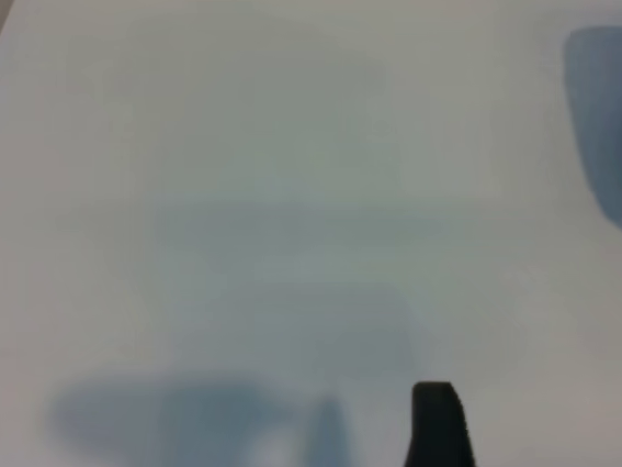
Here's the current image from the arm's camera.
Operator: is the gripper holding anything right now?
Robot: nothing that can be seen
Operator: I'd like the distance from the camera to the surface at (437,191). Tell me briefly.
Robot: About 28.2 centimeters from the camera.
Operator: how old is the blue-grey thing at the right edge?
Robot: can't tell from a photo
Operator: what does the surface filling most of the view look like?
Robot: pale, greyish and slightly shiny
